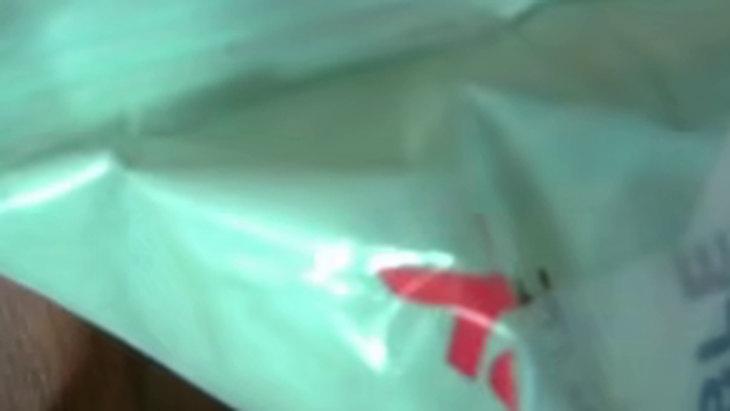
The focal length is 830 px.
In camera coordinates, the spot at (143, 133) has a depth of 4 cm.
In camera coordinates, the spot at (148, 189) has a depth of 4 cm.
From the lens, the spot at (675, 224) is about 4 cm away.
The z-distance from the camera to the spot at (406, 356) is 4 cm.
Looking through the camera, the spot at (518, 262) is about 4 cm away.
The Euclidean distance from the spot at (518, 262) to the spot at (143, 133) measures 2 cm.
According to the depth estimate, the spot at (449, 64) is 4 cm from the camera.
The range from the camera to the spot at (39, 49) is 4 cm.
